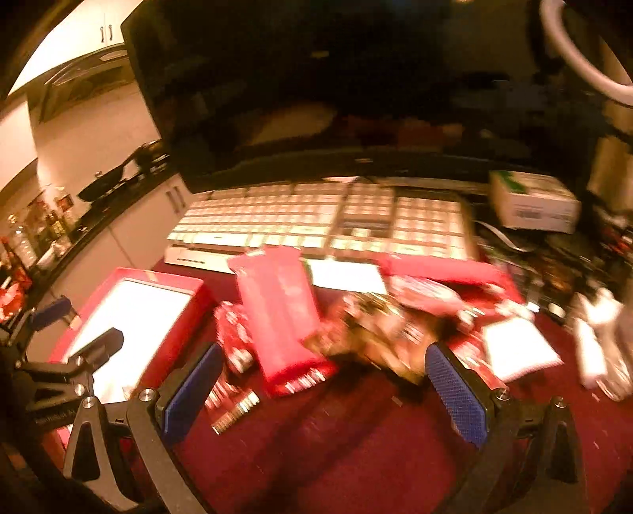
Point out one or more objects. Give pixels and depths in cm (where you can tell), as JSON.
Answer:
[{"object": "small cardboard box", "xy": [534, 202]}, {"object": "long red pack", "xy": [277, 312], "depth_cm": 17.5}]

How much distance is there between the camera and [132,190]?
833 mm

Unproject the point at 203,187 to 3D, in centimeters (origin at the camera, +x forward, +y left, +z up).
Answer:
(40.8, 23.0, 16.5)

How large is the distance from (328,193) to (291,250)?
0.451ft

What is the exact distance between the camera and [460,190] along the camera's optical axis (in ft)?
0.896

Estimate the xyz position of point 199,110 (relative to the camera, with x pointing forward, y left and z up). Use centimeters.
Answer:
(28.2, 19.4, 25.6)

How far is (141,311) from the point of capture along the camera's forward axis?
0.262m

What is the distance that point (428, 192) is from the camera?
274 millimetres

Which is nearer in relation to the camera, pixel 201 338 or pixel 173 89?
pixel 201 338

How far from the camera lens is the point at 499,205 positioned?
22.7 centimetres

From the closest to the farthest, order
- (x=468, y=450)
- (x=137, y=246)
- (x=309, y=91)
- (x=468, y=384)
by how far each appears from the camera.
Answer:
(x=468, y=384) < (x=468, y=450) < (x=309, y=91) < (x=137, y=246)

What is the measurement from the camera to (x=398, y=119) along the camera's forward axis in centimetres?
24.0

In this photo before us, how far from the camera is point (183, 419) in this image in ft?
0.210

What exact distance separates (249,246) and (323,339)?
17.5 cm

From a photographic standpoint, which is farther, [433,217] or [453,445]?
[433,217]

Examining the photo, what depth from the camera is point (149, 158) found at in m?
1.034

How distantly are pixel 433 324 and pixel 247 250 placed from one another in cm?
22.7

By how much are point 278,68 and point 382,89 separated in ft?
0.429
